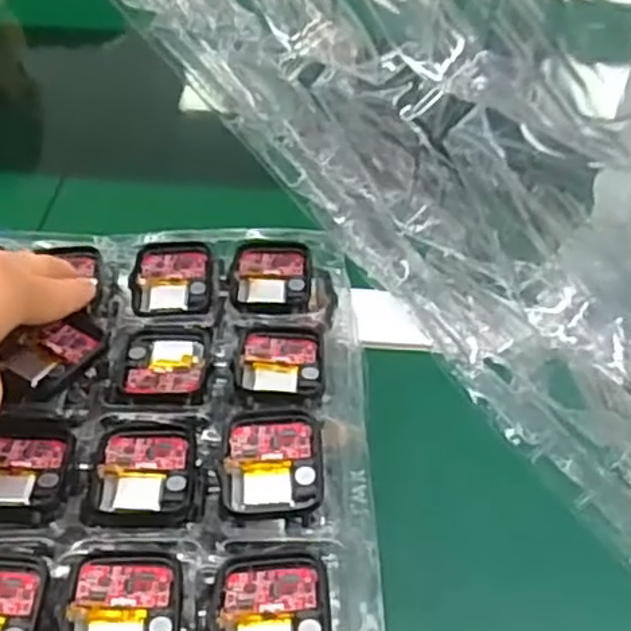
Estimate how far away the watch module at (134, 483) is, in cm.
29.6
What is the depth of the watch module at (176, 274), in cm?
37.6
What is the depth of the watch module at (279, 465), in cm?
29.5
